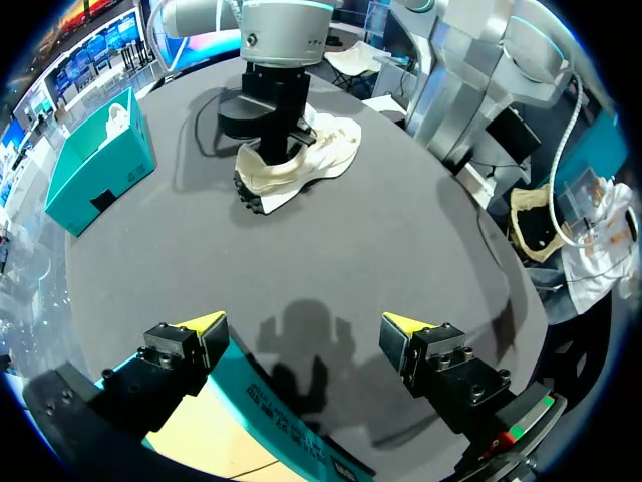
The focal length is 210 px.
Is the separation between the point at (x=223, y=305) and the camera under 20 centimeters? no
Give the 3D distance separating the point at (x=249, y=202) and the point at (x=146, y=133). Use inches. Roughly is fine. 18
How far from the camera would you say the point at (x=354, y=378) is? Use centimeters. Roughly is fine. 26
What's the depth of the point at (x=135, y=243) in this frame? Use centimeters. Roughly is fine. 30
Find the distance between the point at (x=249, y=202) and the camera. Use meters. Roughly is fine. 0.35
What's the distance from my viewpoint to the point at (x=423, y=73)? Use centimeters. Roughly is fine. 56
